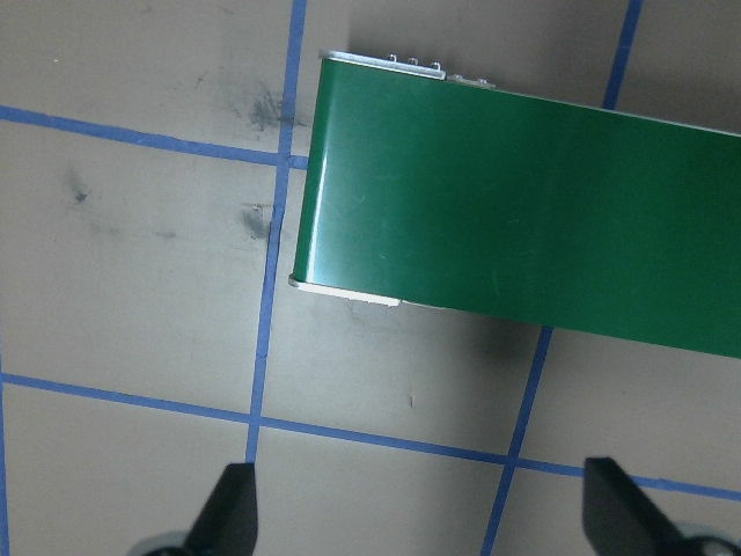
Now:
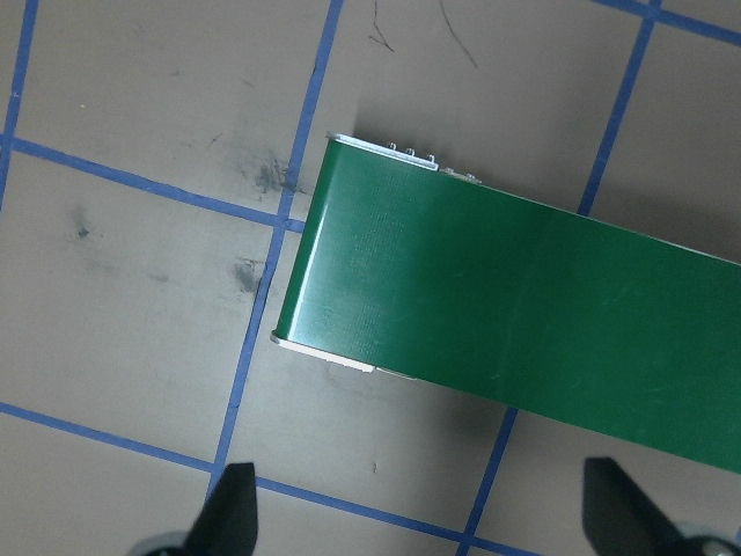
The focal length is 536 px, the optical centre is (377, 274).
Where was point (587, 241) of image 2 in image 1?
[617, 138]
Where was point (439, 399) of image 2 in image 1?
[469, 326]
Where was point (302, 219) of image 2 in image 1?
[305, 154]
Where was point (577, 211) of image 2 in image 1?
[601, 106]
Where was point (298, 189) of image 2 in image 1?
[296, 122]
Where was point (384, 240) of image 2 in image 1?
[396, 164]
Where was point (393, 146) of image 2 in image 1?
[393, 58]
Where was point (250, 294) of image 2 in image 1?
[262, 240]
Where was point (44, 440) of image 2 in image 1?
[80, 410]
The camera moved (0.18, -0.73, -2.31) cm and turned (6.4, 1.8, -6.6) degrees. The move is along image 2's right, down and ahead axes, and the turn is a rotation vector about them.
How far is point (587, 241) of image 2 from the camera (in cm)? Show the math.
Same point in image 1: (617, 138)
Lens distortion: small
With the camera's turn undone = (617, 138) rotated by (-6.4, -1.8, 6.6) degrees = (603, 228)
Parallax in x = 603 - 587 = 16 px
Pixels from centre = 603 - 377 = 226 px
Depth = (focal length · move right - pixels from centre · move ahead) / parallax = (536 · 0.18 - 226 · (-2.31)) / 16 = (96.48 - (-522.06)) / 16 = 618.54 / 16 = 38.7 cm
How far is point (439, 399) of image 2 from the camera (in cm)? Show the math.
Same point in image 1: (469, 326)
Lens distortion: small
With the camera's turn undone = (469, 326) rotated by (-6.4, -1.8, 6.6) degrees = (443, 396)
Parallax in x = 443 - 439 = 4 px, too small to triangulate
Depth by eye ≈ 48.2 cm
